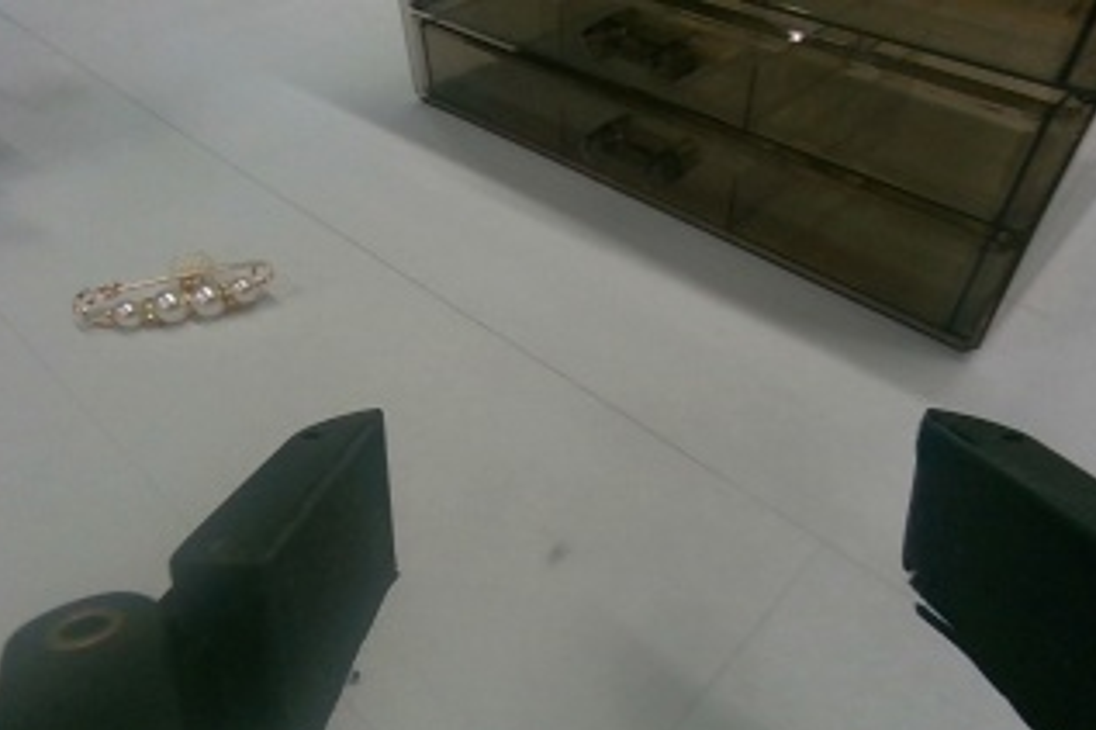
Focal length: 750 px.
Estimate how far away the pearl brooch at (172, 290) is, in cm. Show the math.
Physical size ≈ 5.8 cm
Edges: (73, 307), (274, 274)
Size in the image = sqrt((274 - 73)^2 + (307 - 274)^2) = 204 px
Depth = focal length * physical size / size in the image = 750 * 5.8 / 204 = 21.3 cm
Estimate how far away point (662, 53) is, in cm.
21.3
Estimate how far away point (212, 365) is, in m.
0.205
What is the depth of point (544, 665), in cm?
14.9
